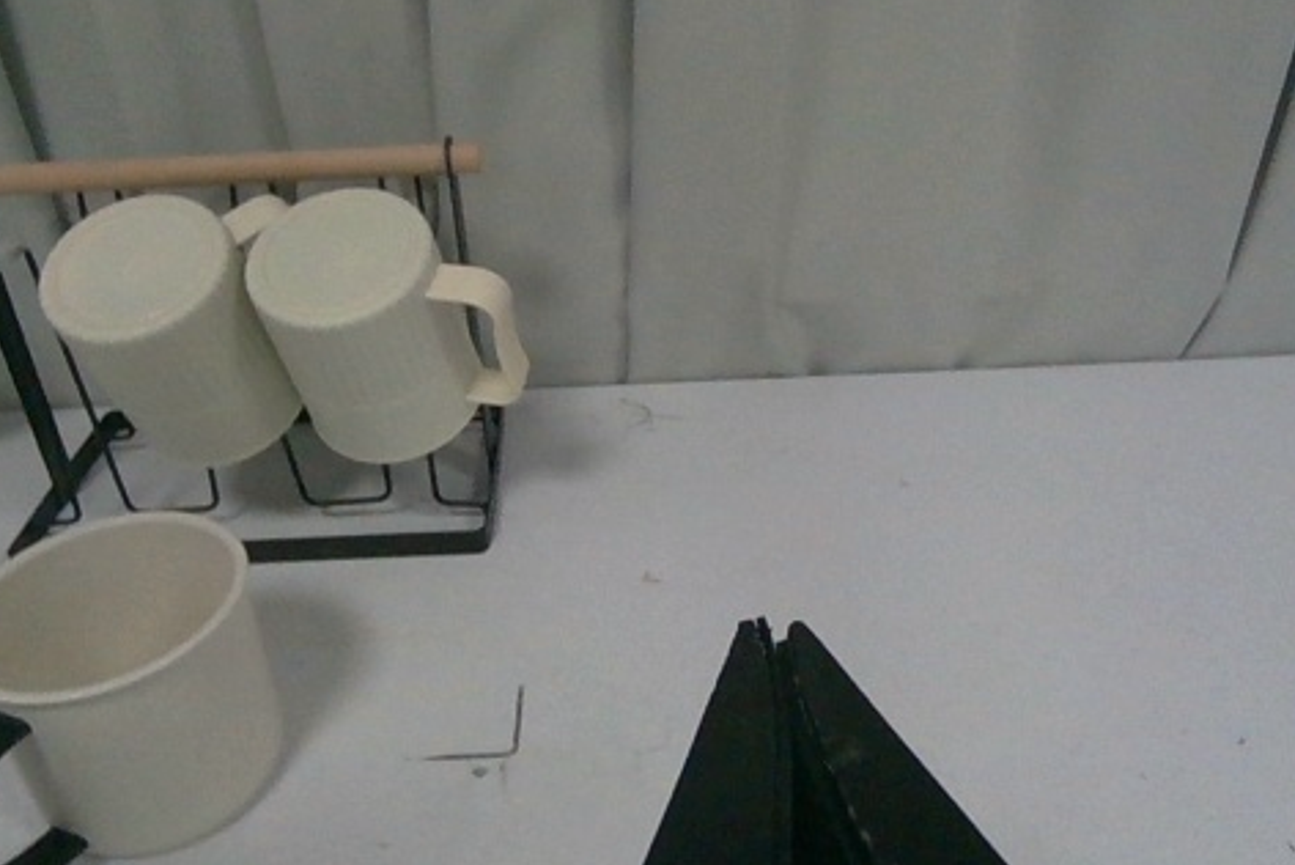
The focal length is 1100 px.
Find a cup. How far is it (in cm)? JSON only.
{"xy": [111, 652], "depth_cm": 41.1}
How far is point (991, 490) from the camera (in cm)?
54.9
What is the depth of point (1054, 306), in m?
0.618
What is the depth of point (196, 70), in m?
0.514
